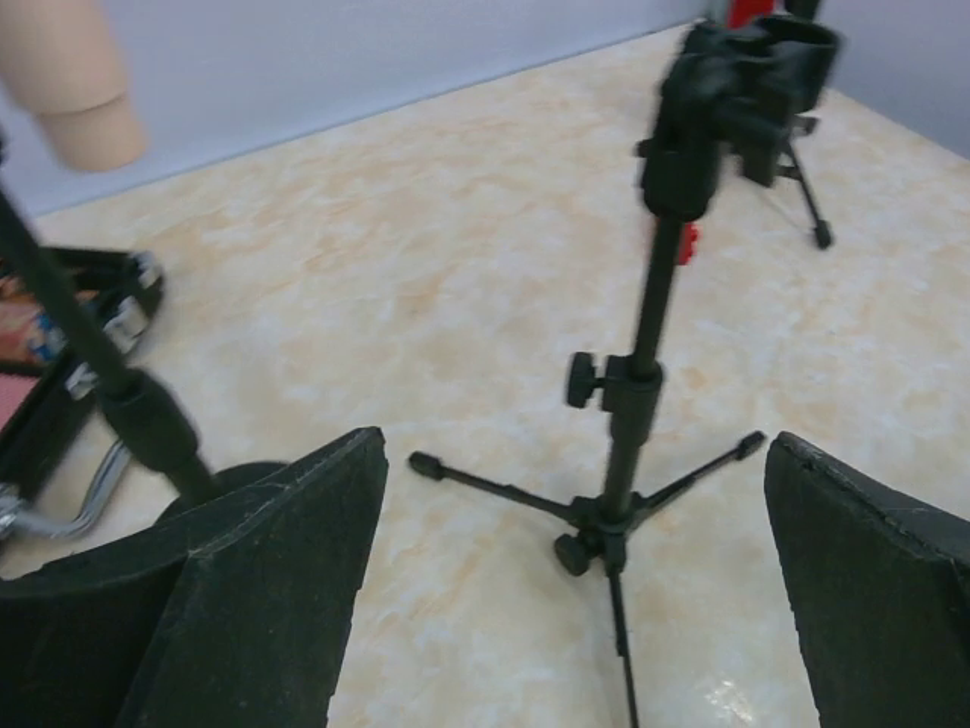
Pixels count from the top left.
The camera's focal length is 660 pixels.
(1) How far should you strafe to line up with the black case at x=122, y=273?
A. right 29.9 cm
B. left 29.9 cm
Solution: B
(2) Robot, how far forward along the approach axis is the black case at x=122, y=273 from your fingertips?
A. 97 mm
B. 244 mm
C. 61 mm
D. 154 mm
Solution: B
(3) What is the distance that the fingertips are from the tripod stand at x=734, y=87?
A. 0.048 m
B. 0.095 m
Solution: B
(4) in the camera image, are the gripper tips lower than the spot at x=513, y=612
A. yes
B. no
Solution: B
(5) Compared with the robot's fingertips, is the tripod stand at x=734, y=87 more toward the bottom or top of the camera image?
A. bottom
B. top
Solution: B
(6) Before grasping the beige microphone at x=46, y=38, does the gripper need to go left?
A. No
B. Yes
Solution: B
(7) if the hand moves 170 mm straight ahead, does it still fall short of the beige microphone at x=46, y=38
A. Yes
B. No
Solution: B
